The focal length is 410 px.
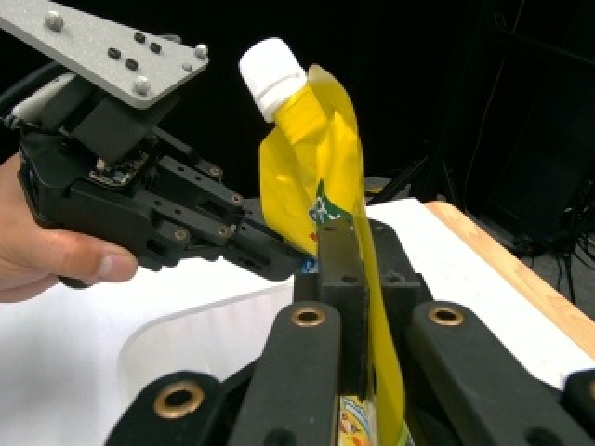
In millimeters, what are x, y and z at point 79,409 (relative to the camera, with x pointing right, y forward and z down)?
(-151, 288, 130)

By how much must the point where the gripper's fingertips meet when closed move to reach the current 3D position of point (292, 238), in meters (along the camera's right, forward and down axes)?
(-0.017, 0.084, 0.001)

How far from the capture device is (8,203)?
0.188 metres

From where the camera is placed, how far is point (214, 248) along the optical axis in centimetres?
20.4

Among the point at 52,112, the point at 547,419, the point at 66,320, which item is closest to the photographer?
the point at 547,419

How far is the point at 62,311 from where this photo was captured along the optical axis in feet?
1.159

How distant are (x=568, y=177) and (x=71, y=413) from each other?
1.512 metres

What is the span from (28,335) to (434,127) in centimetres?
125.4

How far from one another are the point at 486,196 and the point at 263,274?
1531 millimetres

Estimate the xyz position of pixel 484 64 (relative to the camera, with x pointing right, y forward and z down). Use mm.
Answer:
(559, 1173, -475)

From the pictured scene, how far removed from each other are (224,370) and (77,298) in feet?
0.552

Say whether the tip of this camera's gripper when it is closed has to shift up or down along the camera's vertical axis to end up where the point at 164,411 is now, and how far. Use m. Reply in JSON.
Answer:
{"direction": "down", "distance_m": 0.018}

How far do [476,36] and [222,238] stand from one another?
1.182 meters

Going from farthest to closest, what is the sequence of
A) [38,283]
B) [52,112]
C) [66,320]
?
[66,320], [38,283], [52,112]

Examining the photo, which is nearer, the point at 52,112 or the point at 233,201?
the point at 52,112

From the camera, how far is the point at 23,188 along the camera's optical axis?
18.5 cm

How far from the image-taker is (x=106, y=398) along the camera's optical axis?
29.6 centimetres

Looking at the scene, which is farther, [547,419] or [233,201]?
[233,201]

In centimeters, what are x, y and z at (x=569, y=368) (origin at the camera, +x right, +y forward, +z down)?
(23.9, 34.0, 12.8)

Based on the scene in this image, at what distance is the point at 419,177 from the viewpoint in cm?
143.7

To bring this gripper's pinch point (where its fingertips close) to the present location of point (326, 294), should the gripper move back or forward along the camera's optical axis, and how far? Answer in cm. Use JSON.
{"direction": "back", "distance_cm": 3.4}

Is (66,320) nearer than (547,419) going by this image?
No

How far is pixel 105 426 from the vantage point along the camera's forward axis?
0.281 metres

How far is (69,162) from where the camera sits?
180 millimetres

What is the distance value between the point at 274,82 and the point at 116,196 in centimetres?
9.0

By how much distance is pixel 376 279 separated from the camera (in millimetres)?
77

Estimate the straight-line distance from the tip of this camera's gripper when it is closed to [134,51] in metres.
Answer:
0.125
